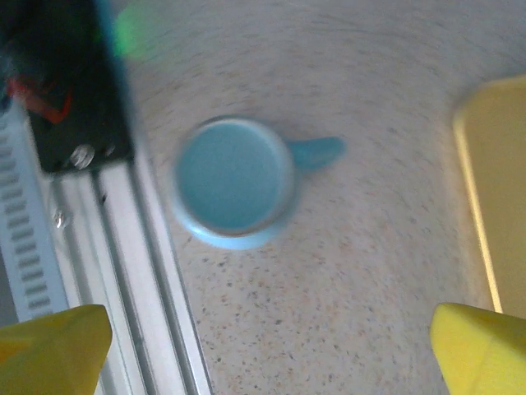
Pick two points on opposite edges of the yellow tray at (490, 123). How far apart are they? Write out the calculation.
Actual span ≈ 15.6 cm
Opposite edges: (489, 84), (489, 283)
Apparent span = 283 - 84 = 199 px
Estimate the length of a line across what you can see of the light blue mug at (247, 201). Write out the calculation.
Actual span ≈ 5.9 cm
Opposite edges: (237, 248), (265, 125)
Apparent span = sqrt((265 - 237)^2 + (248 - 125)^2) = 126 px
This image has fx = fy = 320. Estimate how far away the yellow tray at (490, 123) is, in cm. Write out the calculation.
Depth = focal length * actual span / apparent span = 320 * 15.6 / 199 = 25.1 cm
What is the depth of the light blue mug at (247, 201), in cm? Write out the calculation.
Depth = focal length * actual span / apparent span = 320 * 5.9 / 126 = 15.0 cm
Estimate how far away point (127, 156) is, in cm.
24.7
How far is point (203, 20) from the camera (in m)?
0.259
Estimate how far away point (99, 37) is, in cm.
24.9
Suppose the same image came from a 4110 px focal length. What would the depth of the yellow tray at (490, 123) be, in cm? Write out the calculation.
Depth = focal length * actual span / apparent span = 4110 * 15.6 / 199 = 322.2 cm
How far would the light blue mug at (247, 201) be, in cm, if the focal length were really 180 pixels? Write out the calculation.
Depth = focal length * actual span / apparent span = 180 * 5.9 / 126 = 8.4 cm
